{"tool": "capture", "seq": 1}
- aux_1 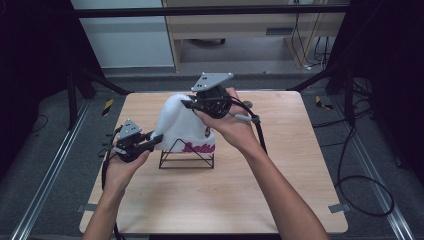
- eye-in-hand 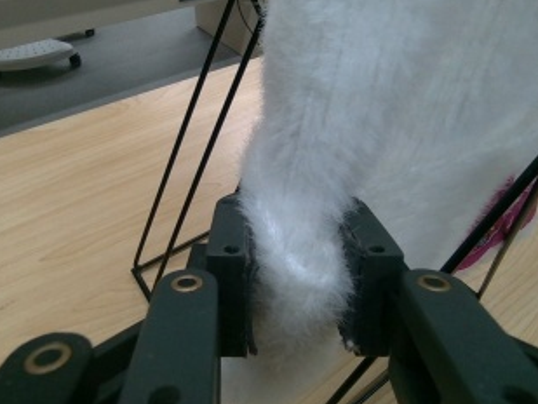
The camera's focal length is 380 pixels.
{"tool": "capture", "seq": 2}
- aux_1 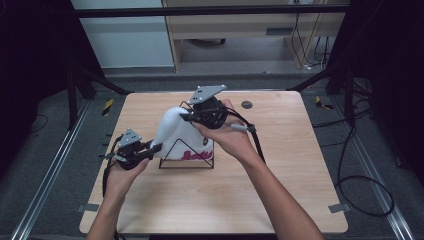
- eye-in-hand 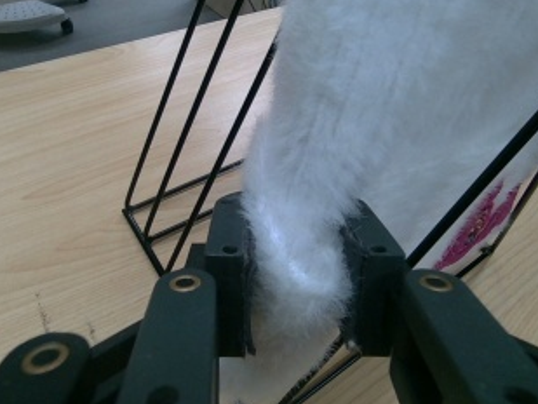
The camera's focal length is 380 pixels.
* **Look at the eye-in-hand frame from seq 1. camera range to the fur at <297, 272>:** 8 centimetres
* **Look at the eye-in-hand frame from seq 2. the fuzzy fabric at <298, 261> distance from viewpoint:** 9 centimetres
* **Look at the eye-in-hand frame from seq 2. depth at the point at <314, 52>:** 8 centimetres
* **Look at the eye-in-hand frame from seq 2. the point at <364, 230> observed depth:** 9 centimetres
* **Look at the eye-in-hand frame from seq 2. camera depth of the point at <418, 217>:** 14 centimetres
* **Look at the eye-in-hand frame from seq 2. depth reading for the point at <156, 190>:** 27 centimetres
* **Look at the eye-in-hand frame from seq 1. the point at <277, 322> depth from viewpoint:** 9 centimetres
